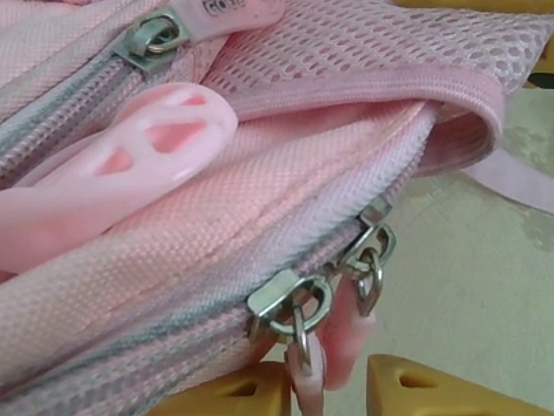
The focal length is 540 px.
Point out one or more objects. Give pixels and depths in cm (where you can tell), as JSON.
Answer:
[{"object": "student bag", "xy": [51, 312], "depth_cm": 6.0}, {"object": "smaller pink tag", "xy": [231, 0]}, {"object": "pink rubber zip tag", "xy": [118, 168]}]

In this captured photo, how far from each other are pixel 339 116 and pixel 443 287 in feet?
0.62

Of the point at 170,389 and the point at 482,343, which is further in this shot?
the point at 482,343

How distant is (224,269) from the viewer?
0.216 feet

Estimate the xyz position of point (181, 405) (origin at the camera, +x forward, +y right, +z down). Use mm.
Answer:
(76, -13, 27)

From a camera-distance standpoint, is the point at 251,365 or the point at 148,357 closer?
the point at 148,357

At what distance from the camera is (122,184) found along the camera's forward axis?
0.218 feet

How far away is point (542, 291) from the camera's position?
0.27 m

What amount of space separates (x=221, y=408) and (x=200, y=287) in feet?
0.07

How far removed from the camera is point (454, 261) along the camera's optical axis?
0.27m

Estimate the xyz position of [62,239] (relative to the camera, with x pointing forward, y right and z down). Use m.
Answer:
(0.067, -0.026, 0.004)

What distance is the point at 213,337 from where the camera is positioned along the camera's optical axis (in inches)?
2.69

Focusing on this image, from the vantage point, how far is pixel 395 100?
8.5 cm

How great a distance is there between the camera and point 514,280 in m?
0.27

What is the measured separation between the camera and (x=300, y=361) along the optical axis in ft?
0.25

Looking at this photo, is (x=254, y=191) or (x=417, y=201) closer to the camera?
(x=254, y=191)

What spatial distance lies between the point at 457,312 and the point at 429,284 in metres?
0.02

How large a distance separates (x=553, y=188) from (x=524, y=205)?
40 mm
